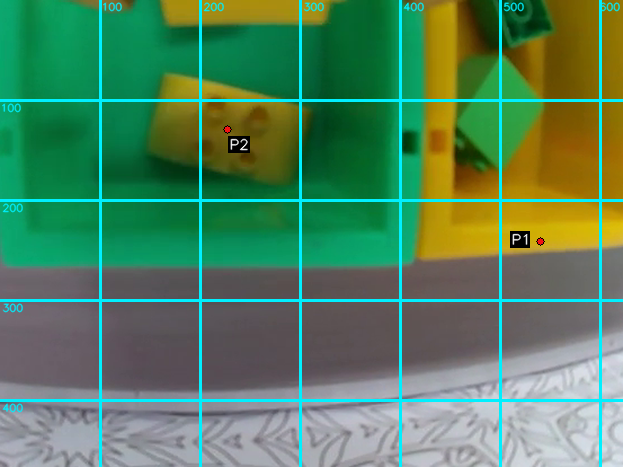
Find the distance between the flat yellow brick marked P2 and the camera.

Somewhere near 17.1 centimetres.

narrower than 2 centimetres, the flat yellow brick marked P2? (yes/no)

no

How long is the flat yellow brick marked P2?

Somewhere around 5.7 centimetres.

